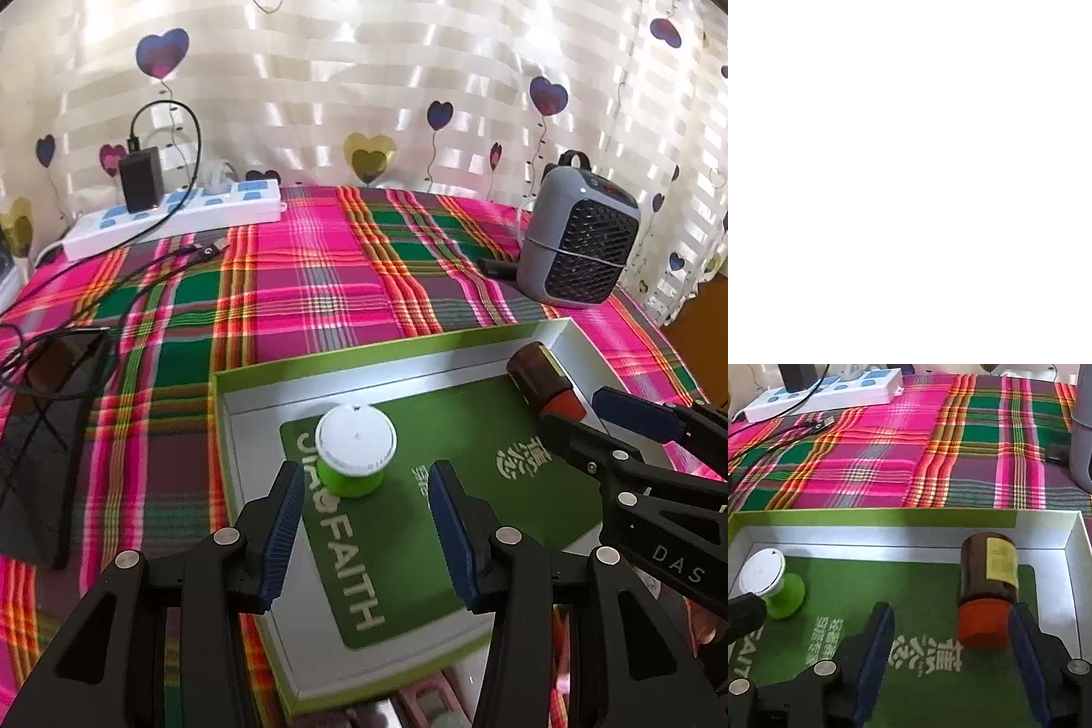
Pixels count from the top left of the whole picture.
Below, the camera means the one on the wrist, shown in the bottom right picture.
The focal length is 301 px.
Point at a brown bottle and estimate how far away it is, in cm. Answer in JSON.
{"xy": [989, 586], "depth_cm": 13.5}
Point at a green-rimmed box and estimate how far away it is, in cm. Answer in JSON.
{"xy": [1085, 559], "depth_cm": 14.8}
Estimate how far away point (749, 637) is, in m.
0.154
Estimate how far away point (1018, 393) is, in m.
0.356
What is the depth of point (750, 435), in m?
0.351
